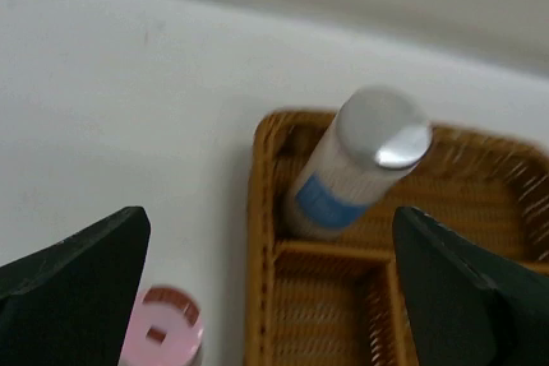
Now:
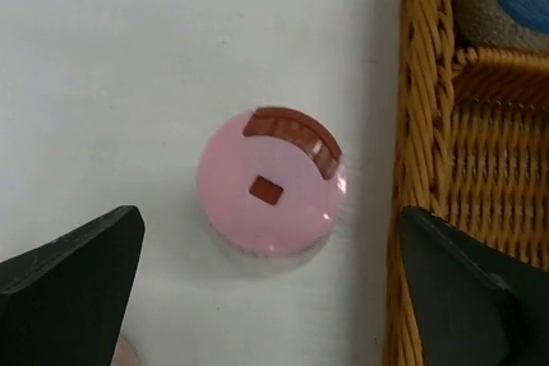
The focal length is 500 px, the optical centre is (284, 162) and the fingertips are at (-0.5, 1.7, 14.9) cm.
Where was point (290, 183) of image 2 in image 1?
[170, 330]
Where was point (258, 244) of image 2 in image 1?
out of view
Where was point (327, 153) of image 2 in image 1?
[192, 311]
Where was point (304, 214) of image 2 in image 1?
[178, 349]
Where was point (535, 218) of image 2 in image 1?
[340, 349]
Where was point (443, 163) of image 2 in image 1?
[267, 316]
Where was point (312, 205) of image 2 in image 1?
[182, 343]
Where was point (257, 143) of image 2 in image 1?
[151, 306]
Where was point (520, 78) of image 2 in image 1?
[316, 258]
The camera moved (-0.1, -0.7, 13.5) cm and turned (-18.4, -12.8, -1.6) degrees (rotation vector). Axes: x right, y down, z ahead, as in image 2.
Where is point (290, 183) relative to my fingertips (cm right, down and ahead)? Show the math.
Same point in image 1: (170, 330)
Lens distortion: small, but there's too little parallax to triangulate reliably
Estimated depth ≈ 15.3 cm
Right of the camera = (x - centre x) * depth / focal length = (290 - 284) * 15.3 / 500 = 0.2 cm
Down from the camera = (y - centre y) * depth / focal length = (183 - 162) * 15.3 / 500 = 0.6 cm
From the fingertips = (right, down, depth) - fingertips = (0.2, 0.6, 15.3) - (-0.5, 1.7, 14.9) = (0.7, -1.1, 0.4) cm
Between the fingers? maybe
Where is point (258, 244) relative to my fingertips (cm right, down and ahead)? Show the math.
Same point in image 1: out of view, so can't triangulate
Estimated depth ≈ 15.1 cm
Right of the camera = (x - centre x) * depth / focal length = (258 - 284) * 15.1 / 500 = -0.8 cm
Down from the camera = (y - centre y) * depth / focal length = (244 - 162) * 15.1 / 500 = 2.5 cm
From the fingertips = (right, down, depth) - fingertips = (-0.8, 2.5, 15.1) - (-0.5, 1.7, 14.9) = (-0.3, 0.8, 0.2) cm
Between the fingers? yes
